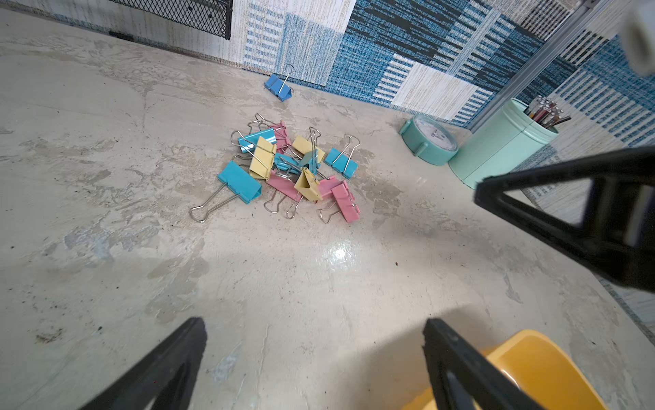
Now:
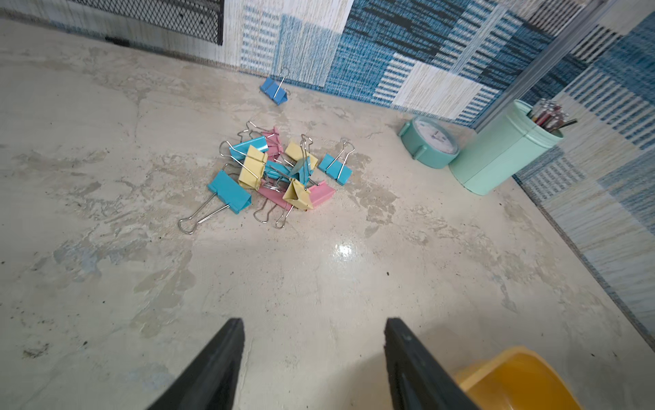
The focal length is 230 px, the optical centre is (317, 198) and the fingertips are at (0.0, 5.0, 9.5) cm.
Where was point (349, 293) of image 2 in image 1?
[360, 282]
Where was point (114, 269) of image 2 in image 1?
[126, 256]
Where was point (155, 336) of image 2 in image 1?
[170, 322]
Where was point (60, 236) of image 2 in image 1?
[71, 222]
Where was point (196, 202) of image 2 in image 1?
[206, 192]
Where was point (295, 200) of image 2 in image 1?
[307, 189]
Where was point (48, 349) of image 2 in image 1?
[62, 333]
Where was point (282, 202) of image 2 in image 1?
[292, 193]
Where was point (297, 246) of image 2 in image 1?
[308, 236]
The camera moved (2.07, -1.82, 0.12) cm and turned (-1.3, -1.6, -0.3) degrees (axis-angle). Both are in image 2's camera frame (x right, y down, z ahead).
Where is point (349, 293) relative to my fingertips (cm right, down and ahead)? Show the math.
Same point in image 1: (360, 282)
Lens distortion: small
Without the rotation = (360, 282) rotated by (1.3, 1.6, 0.3) degrees = (366, 277)
Disparity in x = 366 - 349 = 17 px
Pixels from centre = 366 - 317 = 49 px
Depth = (focal length * move right - pixels from centre * move ahead) / disparity = (230 * 2.07 - 49 * 0.12) / 17 = (476.1 - 5.88) / 17 = 470.22 / 17 = 27.7 cm
Right of the camera: about 3.9 cm
Down from the camera: about 10.7 cm
From the fingertips = (right, down, depth) - fingertips = (3.9, 10.7, 27.7) - (0.0, 5.0, 9.5) = (3.9, 5.7, 18.2) cm
Between the fingers? no
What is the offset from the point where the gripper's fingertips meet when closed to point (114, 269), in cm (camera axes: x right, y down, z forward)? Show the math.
Same point in image 1: (126, 256)
Lens distortion: small
Without the rotation = (126, 256) rotated by (1.3, 1.6, 0.3) degrees = (137, 248)
Disparity in x = 137 - 114 = 23 px
Pixels from centre = 137 - 317 = -180 px
Depth = (focal length * move right - pixels from centre * move ahead) / disparity = (230 * 2.07 - (-180) * 0.12) / 23 = (476.1 - (-21.6)) / 23 = 497.7 / 23 = 21.6 cm
Right of the camera: about -19.1 cm
Down from the camera: about 6.3 cm
From the fingertips = (right, down, depth) - fingertips = (-19.1, 6.3, 21.6) - (0.0, 5.0, 9.5) = (-19.1, 1.3, 12.1) cm
Between the fingers? no
